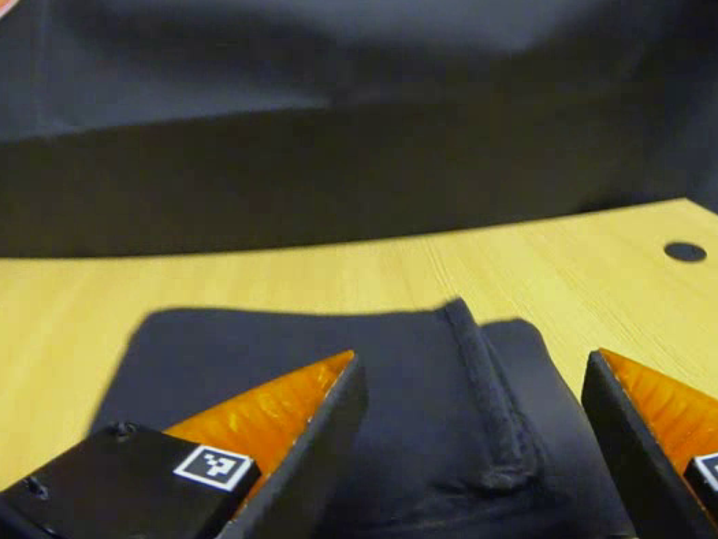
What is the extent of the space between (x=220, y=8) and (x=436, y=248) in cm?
33.1

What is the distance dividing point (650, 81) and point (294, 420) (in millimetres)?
469

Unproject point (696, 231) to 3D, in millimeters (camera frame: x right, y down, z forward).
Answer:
(408, -36, 418)

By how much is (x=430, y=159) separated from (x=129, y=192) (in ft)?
0.948

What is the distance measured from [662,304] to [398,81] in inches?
13.49

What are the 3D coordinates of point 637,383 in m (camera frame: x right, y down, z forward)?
(0.079, 0.043, 0.108)

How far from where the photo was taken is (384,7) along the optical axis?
291mm

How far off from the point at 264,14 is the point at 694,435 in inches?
14.99

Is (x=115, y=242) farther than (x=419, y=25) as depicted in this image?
Yes

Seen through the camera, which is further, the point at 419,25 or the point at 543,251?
the point at 543,251

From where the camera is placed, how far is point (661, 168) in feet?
1.344

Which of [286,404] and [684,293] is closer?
[286,404]

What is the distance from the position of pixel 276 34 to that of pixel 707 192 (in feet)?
1.852

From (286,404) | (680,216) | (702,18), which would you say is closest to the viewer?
(286,404)

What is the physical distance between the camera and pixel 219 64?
309mm

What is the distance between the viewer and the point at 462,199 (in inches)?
16.24

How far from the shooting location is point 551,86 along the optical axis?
0.340 meters

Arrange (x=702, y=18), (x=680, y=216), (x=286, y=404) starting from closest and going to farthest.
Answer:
(x=286, y=404)
(x=702, y=18)
(x=680, y=216)

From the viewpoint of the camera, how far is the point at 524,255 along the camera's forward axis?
43.0 centimetres

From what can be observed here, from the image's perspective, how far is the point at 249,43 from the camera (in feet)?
0.988

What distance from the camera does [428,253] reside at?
0.445 m

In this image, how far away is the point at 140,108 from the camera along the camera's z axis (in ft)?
1.062

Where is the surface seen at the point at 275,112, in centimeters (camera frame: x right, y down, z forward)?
(-7.5, -14.0, 33.7)
